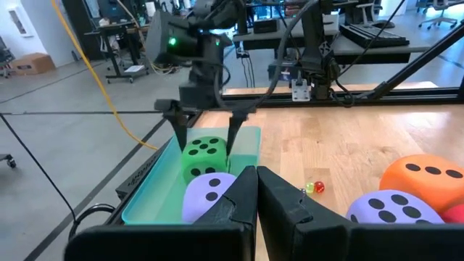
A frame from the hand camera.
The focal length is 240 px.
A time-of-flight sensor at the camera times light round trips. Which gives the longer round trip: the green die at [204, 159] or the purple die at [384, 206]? The green die.
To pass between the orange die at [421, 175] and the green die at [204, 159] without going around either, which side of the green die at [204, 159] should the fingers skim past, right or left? Right.
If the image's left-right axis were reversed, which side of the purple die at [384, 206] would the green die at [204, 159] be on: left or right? Right.
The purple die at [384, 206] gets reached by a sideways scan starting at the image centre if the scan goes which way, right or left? Right.
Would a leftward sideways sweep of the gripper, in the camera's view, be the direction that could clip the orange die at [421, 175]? No.
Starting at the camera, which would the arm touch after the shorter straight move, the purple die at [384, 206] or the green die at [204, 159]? The purple die.
